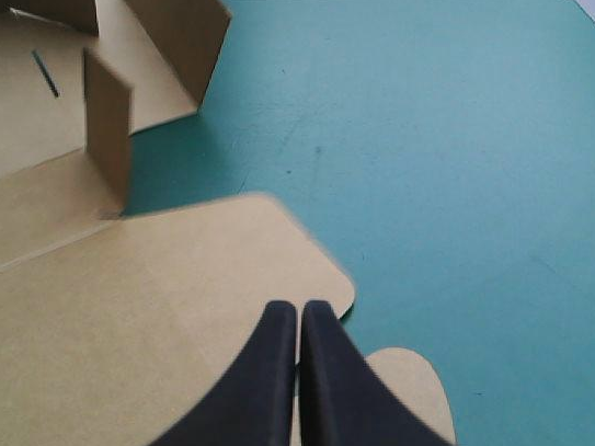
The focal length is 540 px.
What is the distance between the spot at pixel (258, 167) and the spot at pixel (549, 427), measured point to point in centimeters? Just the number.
26.0
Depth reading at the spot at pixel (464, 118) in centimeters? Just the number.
47.8
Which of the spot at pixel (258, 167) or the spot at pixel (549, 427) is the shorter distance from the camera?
spot at pixel (549, 427)
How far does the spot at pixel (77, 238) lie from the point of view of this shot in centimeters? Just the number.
36.2
